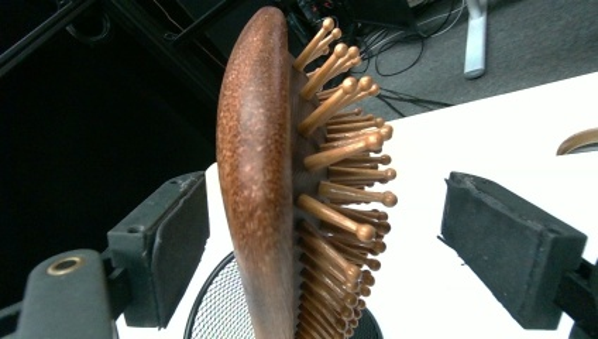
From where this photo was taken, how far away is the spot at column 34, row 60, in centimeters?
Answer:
Around 95.0 cm
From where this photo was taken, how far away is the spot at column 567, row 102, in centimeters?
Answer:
Around 25.0 cm
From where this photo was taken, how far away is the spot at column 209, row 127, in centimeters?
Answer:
Around 143.1 cm
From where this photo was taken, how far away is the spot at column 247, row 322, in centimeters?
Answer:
Around 20.7 cm
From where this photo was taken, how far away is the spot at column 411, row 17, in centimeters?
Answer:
Around 143.3 cm
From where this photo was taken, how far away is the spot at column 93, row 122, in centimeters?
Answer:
Around 107.8 cm
